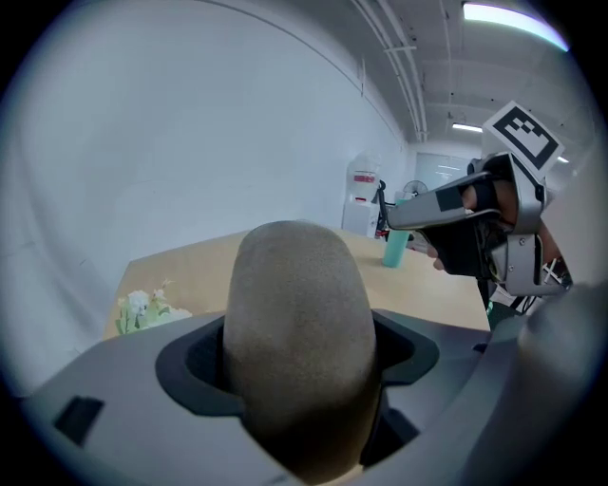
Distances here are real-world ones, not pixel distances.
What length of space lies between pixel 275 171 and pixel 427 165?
6541mm

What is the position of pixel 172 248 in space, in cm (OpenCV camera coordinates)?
(-63.7, 4.3, 55.4)

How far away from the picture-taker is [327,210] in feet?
4.63

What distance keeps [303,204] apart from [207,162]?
73.8cm

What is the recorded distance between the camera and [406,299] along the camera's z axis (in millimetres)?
327

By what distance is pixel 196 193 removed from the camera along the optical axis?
585 millimetres

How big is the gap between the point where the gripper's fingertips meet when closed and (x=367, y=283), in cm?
34.7

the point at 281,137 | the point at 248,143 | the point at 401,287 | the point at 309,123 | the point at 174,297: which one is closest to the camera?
the point at 174,297

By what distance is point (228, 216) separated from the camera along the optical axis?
74.1cm

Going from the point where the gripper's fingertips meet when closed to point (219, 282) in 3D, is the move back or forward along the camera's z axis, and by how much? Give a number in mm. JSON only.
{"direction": "forward", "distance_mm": 258}

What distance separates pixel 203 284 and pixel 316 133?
1.27 meters

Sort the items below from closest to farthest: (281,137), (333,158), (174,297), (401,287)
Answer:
(174,297)
(401,287)
(281,137)
(333,158)

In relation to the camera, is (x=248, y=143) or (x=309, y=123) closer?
(x=248, y=143)

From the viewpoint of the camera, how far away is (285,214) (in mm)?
1035

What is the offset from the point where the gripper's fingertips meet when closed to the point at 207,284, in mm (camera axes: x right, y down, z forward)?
(-282, 74, 244)

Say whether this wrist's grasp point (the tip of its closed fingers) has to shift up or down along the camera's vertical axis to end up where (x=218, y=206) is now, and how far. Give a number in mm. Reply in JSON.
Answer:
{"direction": "up", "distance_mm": 225}

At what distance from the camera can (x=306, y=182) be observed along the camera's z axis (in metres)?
1.11

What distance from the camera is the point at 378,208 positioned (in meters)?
1.67

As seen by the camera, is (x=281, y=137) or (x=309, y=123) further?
(x=309, y=123)

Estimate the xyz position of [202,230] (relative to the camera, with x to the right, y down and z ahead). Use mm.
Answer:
(-524, -47, 654)

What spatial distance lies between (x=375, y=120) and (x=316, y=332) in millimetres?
2851

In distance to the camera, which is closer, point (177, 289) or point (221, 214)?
point (177, 289)

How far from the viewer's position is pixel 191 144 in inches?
19.59

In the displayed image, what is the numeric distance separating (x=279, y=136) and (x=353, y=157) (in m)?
1.09

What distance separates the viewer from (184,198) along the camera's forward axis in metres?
0.55

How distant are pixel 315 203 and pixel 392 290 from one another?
101.7 cm

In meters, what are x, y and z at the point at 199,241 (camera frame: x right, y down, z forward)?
(-0.539, 0.012, 0.643)
